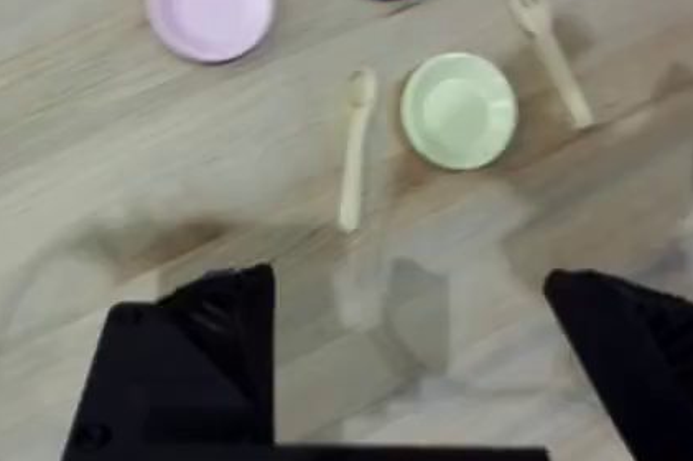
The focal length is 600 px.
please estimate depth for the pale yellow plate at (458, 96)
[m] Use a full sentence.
Seen from the camera, the pale yellow plate at (458, 96) lies at a depth of 0.409 m.
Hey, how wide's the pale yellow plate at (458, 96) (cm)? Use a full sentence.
The pale yellow plate at (458, 96) is roughly 8.0 cm across.
